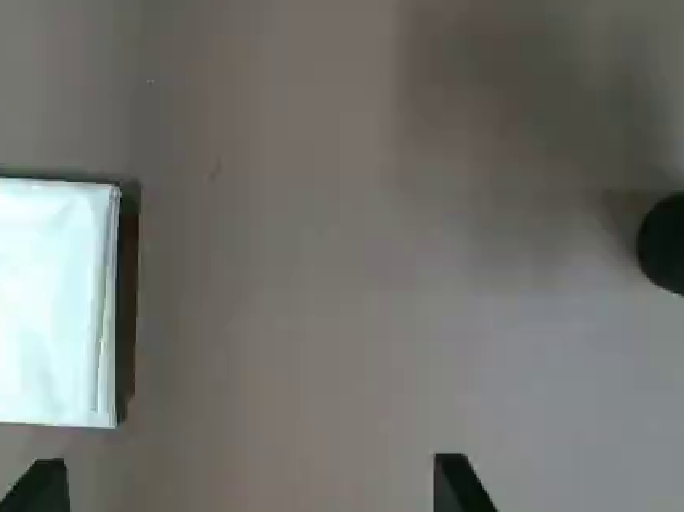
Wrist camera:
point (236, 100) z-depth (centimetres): 56
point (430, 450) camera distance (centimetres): 62
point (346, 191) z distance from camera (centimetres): 58
